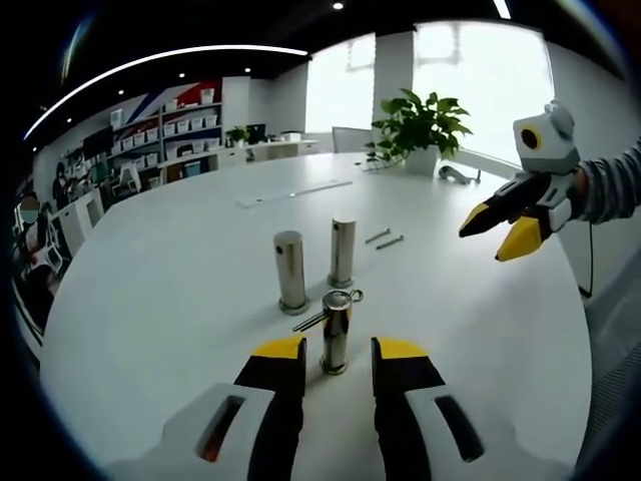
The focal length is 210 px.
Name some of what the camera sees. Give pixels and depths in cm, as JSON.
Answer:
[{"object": "cotter pin", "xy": [340, 299], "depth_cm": 9.4}]

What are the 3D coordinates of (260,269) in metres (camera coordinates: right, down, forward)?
(-0.077, 0.024, 0.213)

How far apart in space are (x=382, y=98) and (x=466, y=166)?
171.1cm

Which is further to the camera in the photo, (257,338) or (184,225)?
(184,225)

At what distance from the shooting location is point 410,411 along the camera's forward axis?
0.053 m

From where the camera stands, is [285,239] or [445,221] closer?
[285,239]

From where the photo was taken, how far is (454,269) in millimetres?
220

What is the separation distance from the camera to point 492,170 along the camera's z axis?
174.5 centimetres

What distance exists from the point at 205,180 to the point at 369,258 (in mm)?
661

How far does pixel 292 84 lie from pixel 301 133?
4.638ft

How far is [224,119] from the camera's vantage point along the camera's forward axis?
3975 mm

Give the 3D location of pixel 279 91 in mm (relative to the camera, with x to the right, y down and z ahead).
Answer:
(-1363, -3871, 4189)

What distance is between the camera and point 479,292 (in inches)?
7.24

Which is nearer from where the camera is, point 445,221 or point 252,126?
point 445,221

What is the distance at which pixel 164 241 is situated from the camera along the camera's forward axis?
0.255 meters

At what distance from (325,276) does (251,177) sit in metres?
0.531

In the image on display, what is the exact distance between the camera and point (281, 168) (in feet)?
2.430

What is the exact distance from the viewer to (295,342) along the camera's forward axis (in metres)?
0.096
